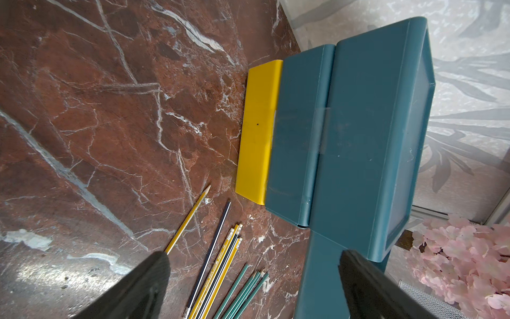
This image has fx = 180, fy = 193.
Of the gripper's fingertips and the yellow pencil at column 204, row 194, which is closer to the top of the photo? the yellow pencil at column 204, row 194
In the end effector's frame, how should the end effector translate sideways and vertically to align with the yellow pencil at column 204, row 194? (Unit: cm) left 8 cm / down 9 cm
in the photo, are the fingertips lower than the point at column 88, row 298 no
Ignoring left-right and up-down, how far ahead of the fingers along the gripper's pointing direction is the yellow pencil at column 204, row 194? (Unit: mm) 165 mm
